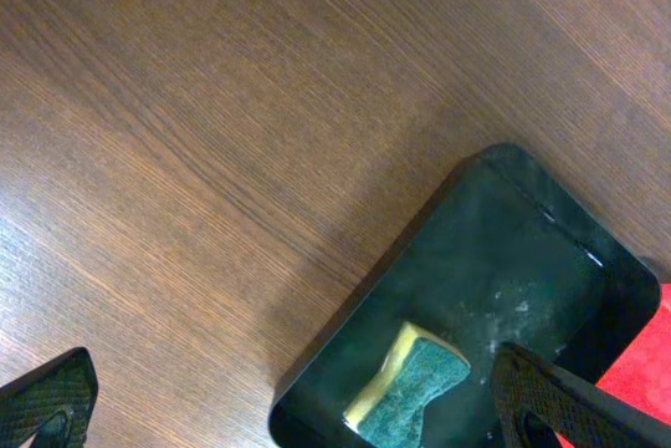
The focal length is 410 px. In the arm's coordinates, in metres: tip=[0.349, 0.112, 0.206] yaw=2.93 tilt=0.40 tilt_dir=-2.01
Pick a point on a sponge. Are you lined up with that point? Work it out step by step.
Sponge: pixel (424, 367)
Spot straight below the gripper: (269, 248)
Gap right in the picture ≈ 0.114 m
Gap up in the picture ≈ -0.085 m
Picture right, in the arm's axes = (cos(yaw), sin(yaw)) = (cos(2.93), sin(2.93)) = (-0.978, 0.210)
Picture up, in the arm's axes = (-sin(yaw), cos(yaw)) = (-0.210, -0.978)
Move = gap right × picture right + gap up × picture up = 0.114 × (-0.978, 0.210) + (-0.085) × (-0.210, -0.978) = (-0.094, 0.107) m
New position = tip + move = (0.349, 0.112) + (-0.094, 0.107) = (0.255, 0.219) m
Length of the move = √((-0.094)² + 0.107²) = 0.142 m
Lined up (within 0.02 m)? 0.142 ≥ 0.02, so no
